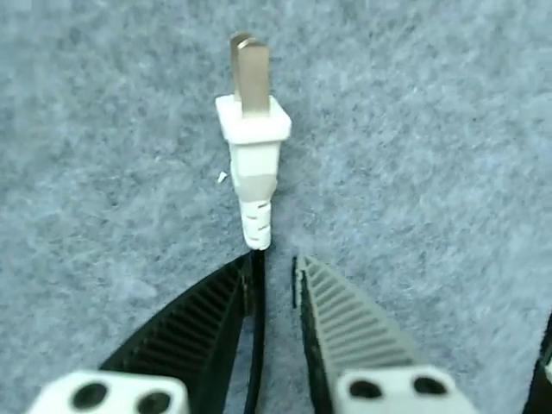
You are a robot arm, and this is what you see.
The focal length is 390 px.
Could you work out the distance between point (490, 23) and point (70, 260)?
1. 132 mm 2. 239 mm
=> 1. 132 mm
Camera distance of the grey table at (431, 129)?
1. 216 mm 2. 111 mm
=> 2. 111 mm
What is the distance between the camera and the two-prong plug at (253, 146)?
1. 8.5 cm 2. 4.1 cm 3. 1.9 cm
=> 1. 8.5 cm
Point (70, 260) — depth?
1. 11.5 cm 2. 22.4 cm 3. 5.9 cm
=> 1. 11.5 cm
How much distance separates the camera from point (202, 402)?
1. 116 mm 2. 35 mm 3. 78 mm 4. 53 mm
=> 3. 78 mm
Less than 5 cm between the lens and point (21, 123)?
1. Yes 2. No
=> 2. No
